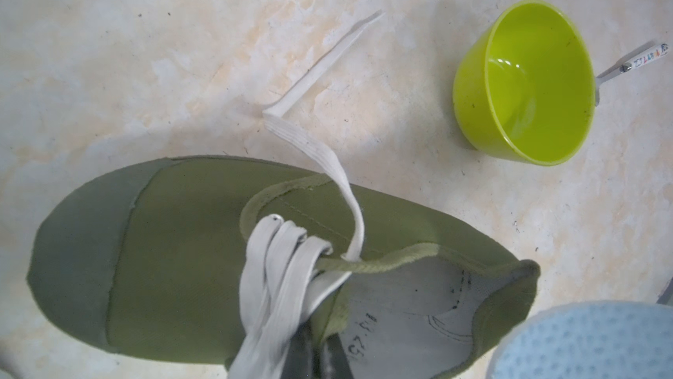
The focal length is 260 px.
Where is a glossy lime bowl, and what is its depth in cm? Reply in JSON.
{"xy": [524, 84], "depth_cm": 22.6}
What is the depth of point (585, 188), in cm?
27.5
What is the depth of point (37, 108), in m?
0.15
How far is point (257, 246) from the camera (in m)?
0.09
